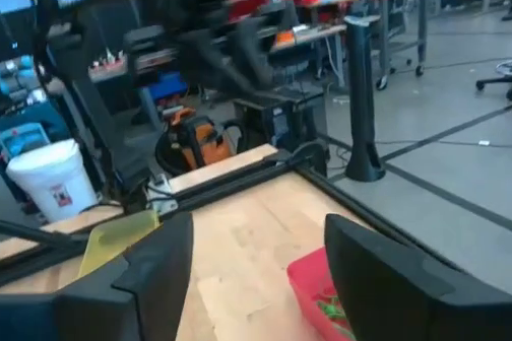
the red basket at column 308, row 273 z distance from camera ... 440 millimetres
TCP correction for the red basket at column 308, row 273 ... Right 93 millimetres; down 229 millimetres
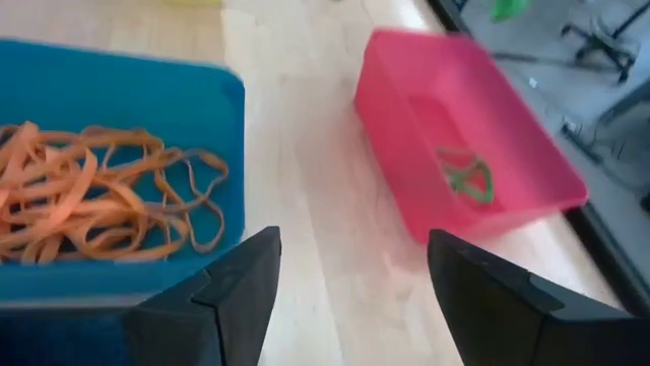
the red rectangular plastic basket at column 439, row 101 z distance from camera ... 355 millimetres
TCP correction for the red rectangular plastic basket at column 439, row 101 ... Right 110 millimetres; up 16 millimetres
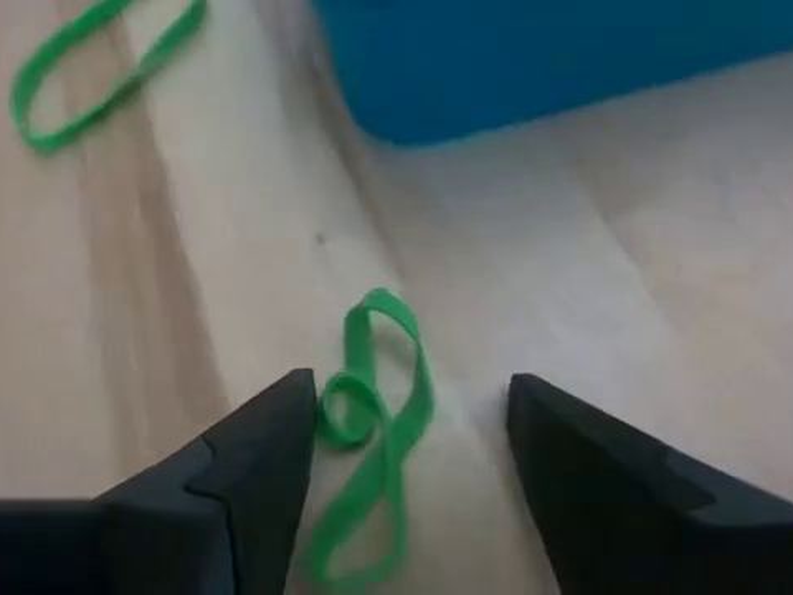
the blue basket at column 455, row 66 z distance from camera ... 108 millimetres
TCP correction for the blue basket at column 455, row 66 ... Right 7 millimetres; up 62 millimetres
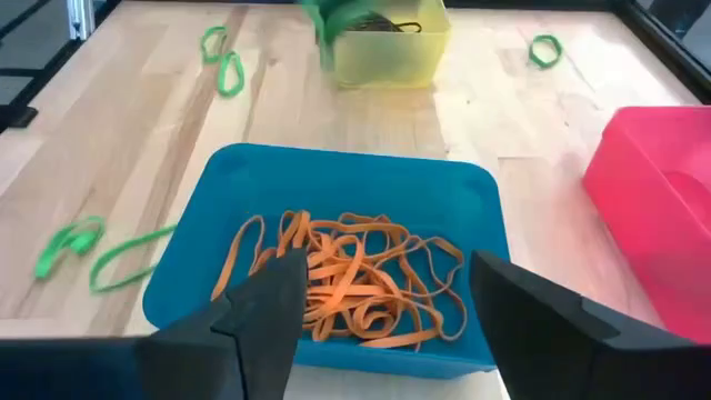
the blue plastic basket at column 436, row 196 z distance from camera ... 255 millimetres
